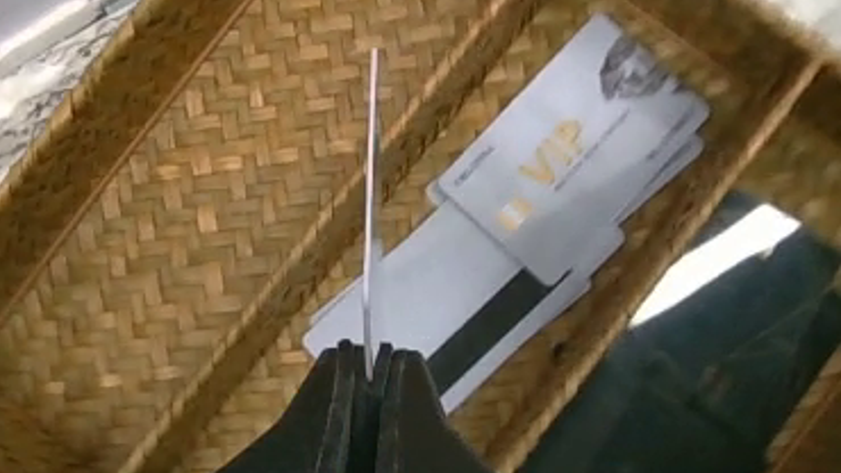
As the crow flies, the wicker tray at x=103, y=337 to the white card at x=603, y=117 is 19.3 centimetres.
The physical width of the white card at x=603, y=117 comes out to 5.3 centimetres.
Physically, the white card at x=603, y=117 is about 8.4 centimetres in length.
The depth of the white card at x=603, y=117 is 31.1 centimetres.
